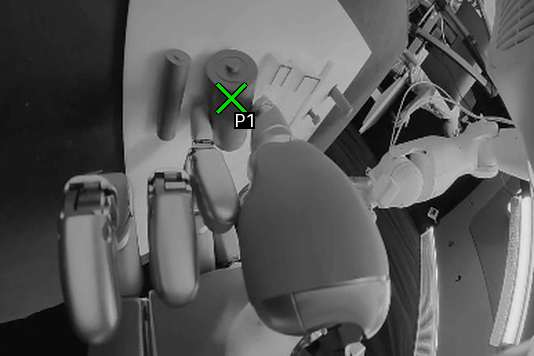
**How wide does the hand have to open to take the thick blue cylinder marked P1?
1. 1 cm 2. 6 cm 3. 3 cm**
3.

